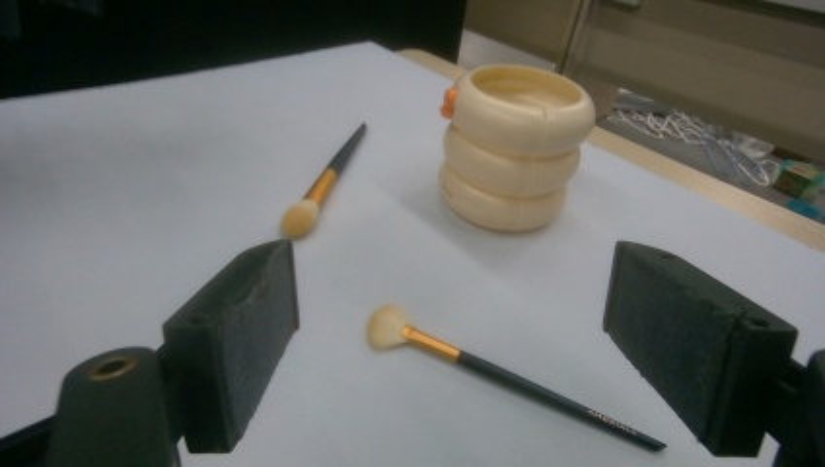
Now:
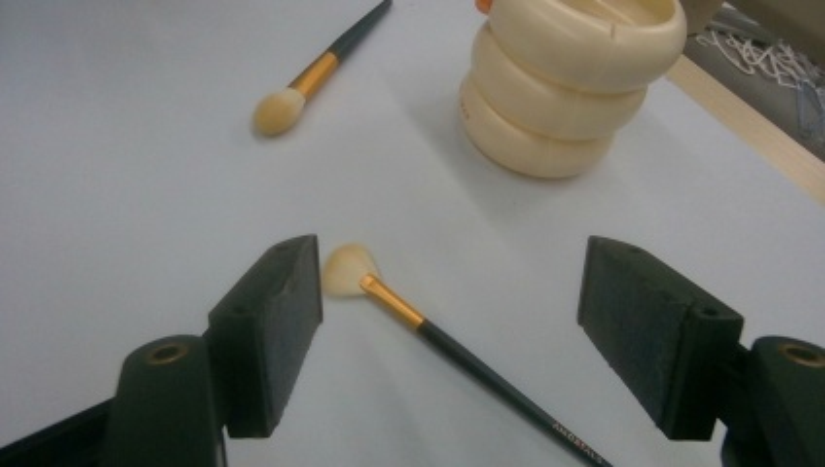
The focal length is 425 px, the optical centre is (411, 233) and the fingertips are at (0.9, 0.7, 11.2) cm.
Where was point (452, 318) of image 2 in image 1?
[482, 345]
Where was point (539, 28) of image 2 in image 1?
[492, 119]
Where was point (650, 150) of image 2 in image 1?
[598, 197]
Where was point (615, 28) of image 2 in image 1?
[545, 110]
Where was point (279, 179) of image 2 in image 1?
[312, 269]
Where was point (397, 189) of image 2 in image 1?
[409, 259]
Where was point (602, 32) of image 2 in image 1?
[536, 115]
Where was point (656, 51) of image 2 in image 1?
[578, 121]
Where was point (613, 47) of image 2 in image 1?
[547, 123]
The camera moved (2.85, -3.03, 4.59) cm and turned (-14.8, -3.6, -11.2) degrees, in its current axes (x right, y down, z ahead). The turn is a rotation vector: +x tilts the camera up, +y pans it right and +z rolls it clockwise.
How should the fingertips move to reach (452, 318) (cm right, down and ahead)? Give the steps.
In image 1: (482, 345)
Lens distortion: small
With the camera's turn undone = (482, 345) rotated by (14.8, 3.6, 11.2) degrees = (494, 248)
Disparity in y = 248 - 318 = -70 px
Pixels from centre = 248 - 233 = 15 px
Depth = (focal length × move down - pixels from centre × move ahead) / disparity = (425 × (-3.03) - 15 × 4.59) / (-70) = (-1287.75 - 68.85) / (-70) = -1356.6 / (-70) = 19.4 cm
Right of the camera = (x - centre x) × depth / focal length = (452 - 411) × 19.4 / 425 = 1.9 cm
Down from the camera = (y - centre y) × depth / focal length = (318 - 233) × 19.4 / 425 = 3.9 cm
Offset = (right, down, depth) - fingertips = (1.9, 3.9, 19.4) - (0.9, 0.7, 11.2) = (1.0, 3.2, 8.2) cm
If I closed now, would that point be between the fingertips? no
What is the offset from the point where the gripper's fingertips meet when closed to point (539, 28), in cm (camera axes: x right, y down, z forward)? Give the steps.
In image 1: (492, 119)
Lens distortion: small
With the camera's turn undone = (492, 119) rotated by (14.8, 3.6, 11.2) degrees = (565, 11)
Disparity in x = 565 - 539 = 26 px
Pixels from centre = 565 - 411 = 154 px
Depth = (focal length × move right - pixels from centre × move ahead) / disparity = (425 × 2.85 - 154 × 4.59) / 26 = (1211.25 - 706.86) / 26 = 504.39 / 26 = 19.4 cm
Right of the camera = (x - centre x) × depth / focal length = (539 - 411) × 19.4 / 425 = 5.8 cm
Down from the camera = (y - centre y) × depth / focal length = (28 - 233) × 19.4 / 425 = -9.4 cm
Offset = (right, down, depth) - fingertips = (5.8, -9.4, 19.4) - (0.9, 0.7, 11.2) = (4.9, -10.1, 8.2) cm
If I closed now, would that point be between the fingertips? no
